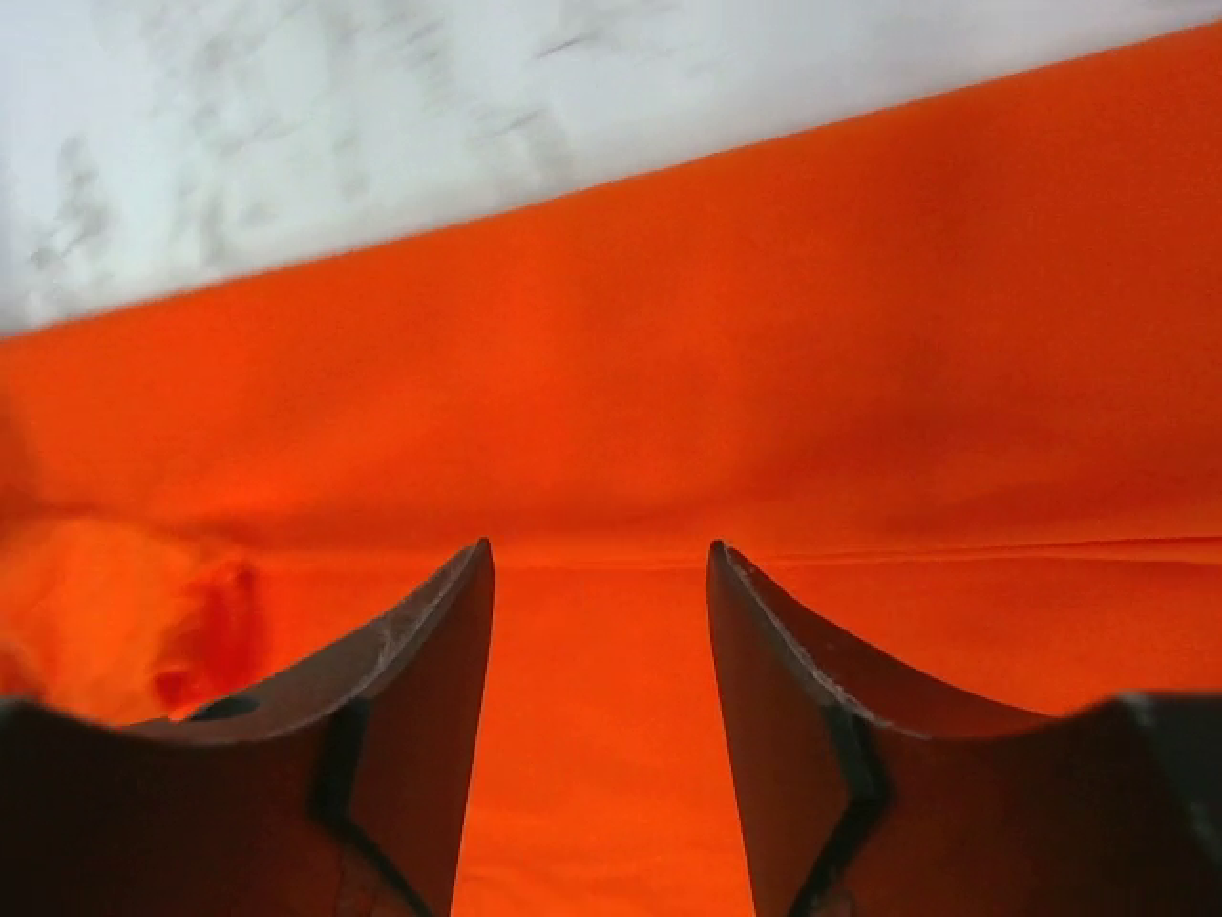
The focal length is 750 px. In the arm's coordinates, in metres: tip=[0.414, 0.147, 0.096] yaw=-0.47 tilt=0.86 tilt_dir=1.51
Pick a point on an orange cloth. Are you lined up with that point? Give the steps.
Orange cloth: pixel (898, 352)
Spot straight below the gripper: (711, 506)
Error right in the image ≈ 0.051 m
Error up in the image ≈ 0.044 m
Image right, in the arm's axes = (cos(yaw), sin(yaw)) = (cos(-0.47), sin(-0.47)) = (0.892, -0.453)
Image up, in the arm's axes = (-sin(yaw), cos(yaw)) = (0.453, 0.892)
Move = error right × image right + error up × image up = 0.051 × (0.892, -0.453) + 0.044 × (0.453, 0.892) = (0.065, 0.016) m
Target = tip + move = (0.414, 0.147) + (0.065, 0.016) = (0.479, 0.163) m
Distance to move = √(0.065² + 0.016²) = 0.067 m
Lined up (within 0.02 m)? 0.067 ≥ 0.02, so no
